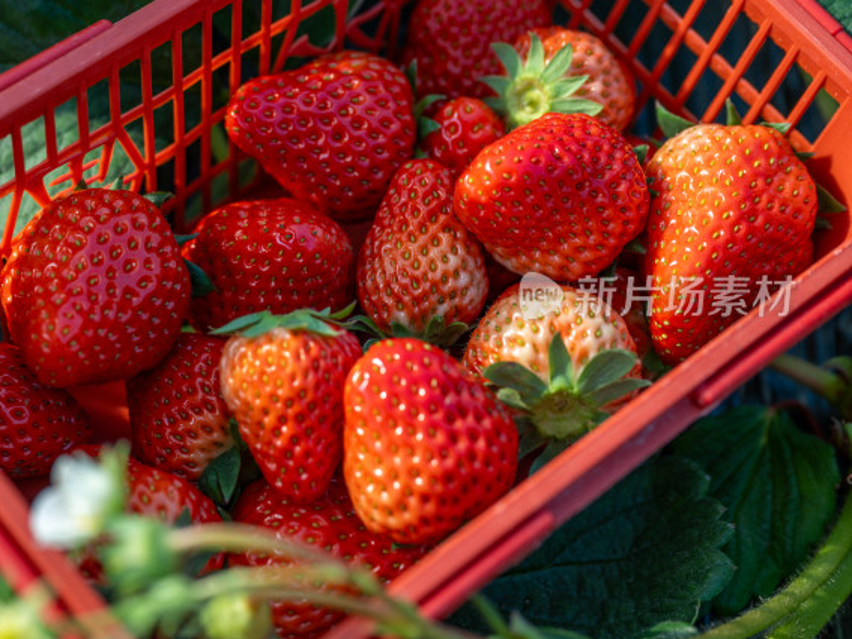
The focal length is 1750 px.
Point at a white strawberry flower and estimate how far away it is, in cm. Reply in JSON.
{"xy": [78, 499], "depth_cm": 24.5}
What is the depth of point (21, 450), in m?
0.360
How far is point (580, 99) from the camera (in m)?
0.380
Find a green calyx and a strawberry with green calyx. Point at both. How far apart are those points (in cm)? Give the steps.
Green calyx: pixel (565, 390), depth ≈ 34.2 cm
Strawberry with green calyx: pixel (723, 229), depth ≈ 36.0 cm
Offset in the image plane ≈ 4.8 cm
Depth offset = 36.0 - 34.2 = 1.8 cm
Total distance = sqrt(offset in the image plane^2 + depth offset^2) = sqrt(4.8^2 + 1.8^2) = 5.1 cm
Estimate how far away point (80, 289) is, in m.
0.348
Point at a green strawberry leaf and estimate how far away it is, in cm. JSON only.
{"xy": [625, 560], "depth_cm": 38.8}
